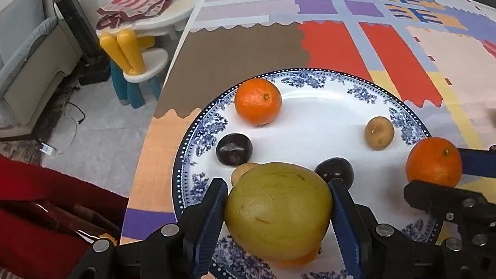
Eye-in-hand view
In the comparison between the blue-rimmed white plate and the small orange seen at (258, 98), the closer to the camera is the small orange.
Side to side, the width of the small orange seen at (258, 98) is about 39 mm.
